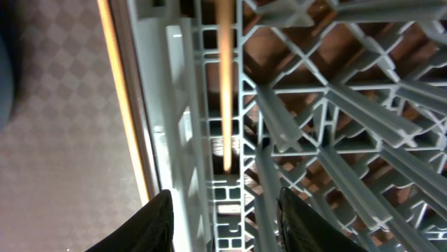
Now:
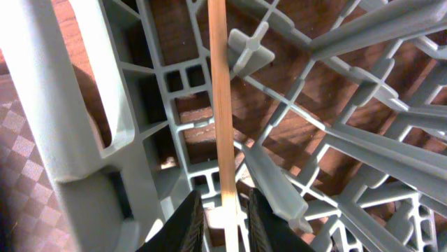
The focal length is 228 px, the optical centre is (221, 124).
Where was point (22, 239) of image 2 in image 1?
[33, 62]
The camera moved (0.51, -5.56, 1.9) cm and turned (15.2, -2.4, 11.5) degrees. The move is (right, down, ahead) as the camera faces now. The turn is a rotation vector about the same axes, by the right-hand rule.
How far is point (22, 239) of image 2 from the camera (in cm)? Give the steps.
In image 1: (33, 62)
Lens distortion: small
With the camera's turn undone = (33, 62) rotated by (-15.2, 2.4, -11.5) degrees = (49, 160)
Parallax in y = 160 − 239 = -79 px
Pixels from centre = 160 − 124 = 36 px
Depth = (focal length × move down − pixels from centre × move ahead) ÷ parallax = (228 × (-5.56) − 36 × 1.9) ÷ (-79) = (-1267.68 − 68.4) ÷ (-79) = -1336.08 ÷ (-79) = 16.9 cm
